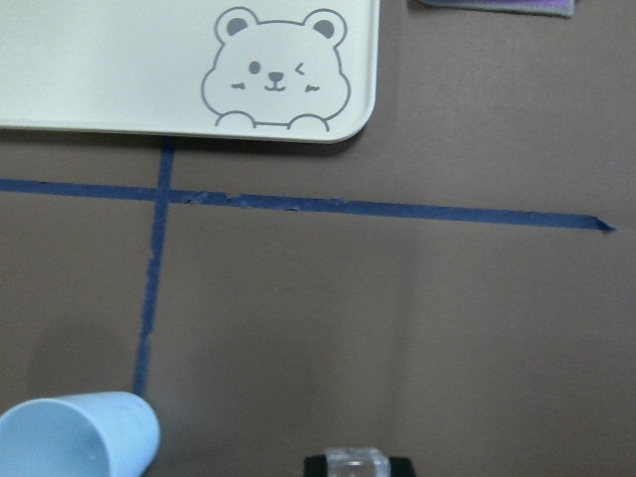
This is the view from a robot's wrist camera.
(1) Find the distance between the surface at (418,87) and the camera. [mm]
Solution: 341 millimeters
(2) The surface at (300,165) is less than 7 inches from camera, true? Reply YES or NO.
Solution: NO
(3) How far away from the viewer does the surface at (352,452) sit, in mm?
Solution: 169 millimeters
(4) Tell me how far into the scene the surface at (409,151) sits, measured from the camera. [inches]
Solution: 13.2 inches
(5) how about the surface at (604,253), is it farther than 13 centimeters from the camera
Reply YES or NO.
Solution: YES
